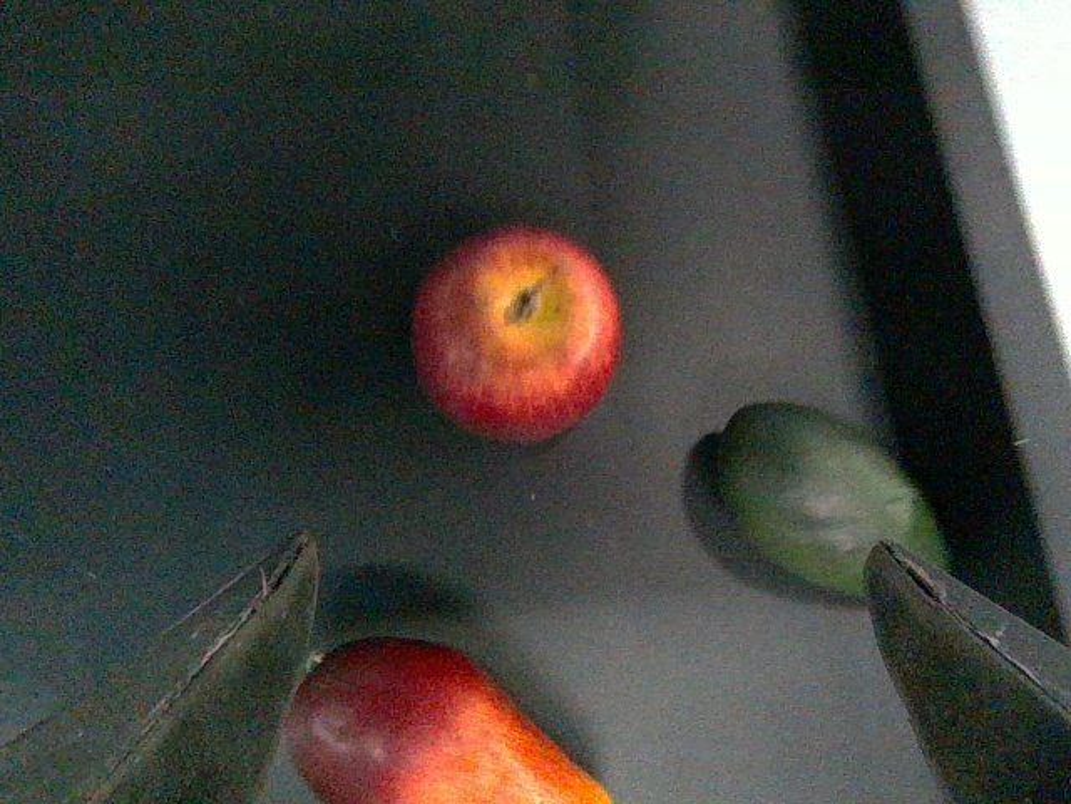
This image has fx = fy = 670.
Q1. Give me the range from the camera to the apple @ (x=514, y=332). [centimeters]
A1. 21.8

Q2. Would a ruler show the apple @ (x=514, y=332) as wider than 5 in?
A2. no

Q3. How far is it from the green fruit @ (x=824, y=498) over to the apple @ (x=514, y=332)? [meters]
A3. 0.122

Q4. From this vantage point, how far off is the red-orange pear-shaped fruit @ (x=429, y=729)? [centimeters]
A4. 20.5

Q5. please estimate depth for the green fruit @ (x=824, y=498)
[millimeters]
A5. 232

